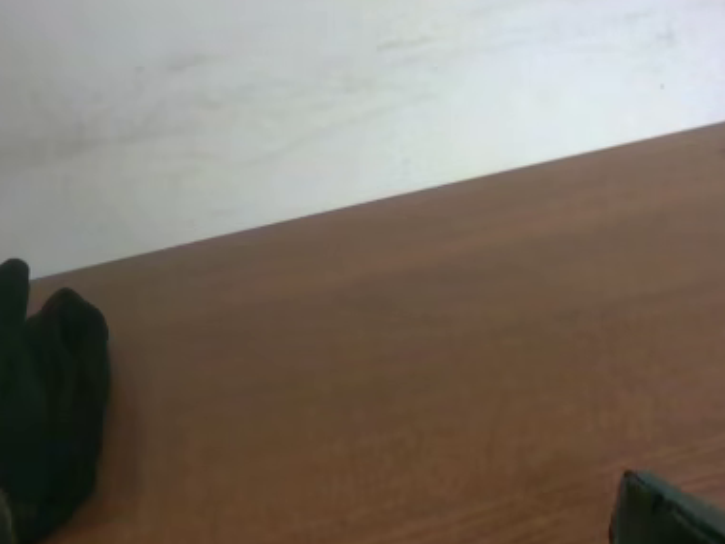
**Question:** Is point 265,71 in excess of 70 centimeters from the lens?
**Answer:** no

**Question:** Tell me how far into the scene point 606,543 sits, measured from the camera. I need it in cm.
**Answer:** 26.8 centimeters

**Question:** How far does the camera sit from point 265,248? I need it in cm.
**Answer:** 57.6 centimeters

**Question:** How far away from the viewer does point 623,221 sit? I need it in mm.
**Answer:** 512 millimeters

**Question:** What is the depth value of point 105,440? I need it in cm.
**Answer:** 37.2 centimeters

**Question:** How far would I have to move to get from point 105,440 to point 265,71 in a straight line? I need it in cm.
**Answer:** 34.8 centimeters

